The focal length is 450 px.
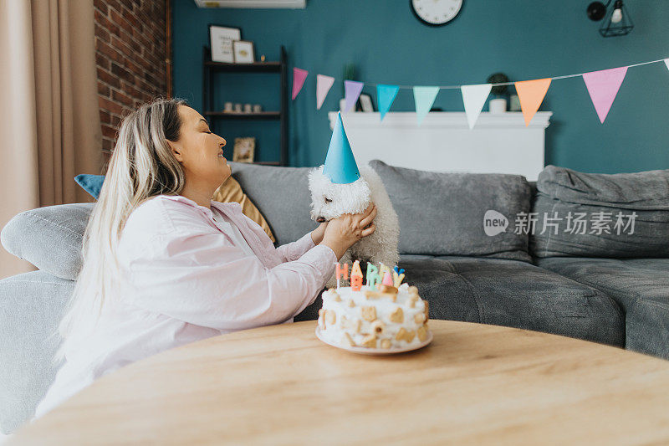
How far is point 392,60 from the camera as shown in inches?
161

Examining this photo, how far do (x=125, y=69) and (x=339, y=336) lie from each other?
10.3 ft

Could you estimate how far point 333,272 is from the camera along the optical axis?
1151 mm

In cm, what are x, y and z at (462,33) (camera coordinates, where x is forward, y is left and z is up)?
(405, -115, 171)

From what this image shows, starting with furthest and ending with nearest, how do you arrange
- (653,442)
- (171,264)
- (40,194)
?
(40,194), (171,264), (653,442)

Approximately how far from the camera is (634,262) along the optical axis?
6.84 ft

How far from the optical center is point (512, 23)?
4.04m

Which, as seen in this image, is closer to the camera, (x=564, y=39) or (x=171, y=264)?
(x=171, y=264)

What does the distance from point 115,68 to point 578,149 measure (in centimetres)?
383

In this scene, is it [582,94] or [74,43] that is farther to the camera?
[582,94]

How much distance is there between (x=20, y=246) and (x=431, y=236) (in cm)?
158

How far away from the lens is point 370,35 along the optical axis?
4.08 meters

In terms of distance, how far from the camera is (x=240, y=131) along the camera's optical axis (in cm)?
417

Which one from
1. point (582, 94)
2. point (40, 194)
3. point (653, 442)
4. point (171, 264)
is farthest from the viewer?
point (582, 94)

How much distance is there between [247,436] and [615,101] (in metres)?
4.55

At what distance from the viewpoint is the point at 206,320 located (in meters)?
0.82

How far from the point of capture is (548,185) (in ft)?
7.54

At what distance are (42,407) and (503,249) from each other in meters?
1.87

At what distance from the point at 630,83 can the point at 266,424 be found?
4.64 m

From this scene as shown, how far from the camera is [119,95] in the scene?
10.0 feet

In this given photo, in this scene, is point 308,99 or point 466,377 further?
point 308,99

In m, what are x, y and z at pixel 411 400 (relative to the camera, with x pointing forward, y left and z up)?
(0.53, -0.09, -0.21)

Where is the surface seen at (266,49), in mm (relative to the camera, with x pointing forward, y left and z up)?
(4094, 619, 1573)
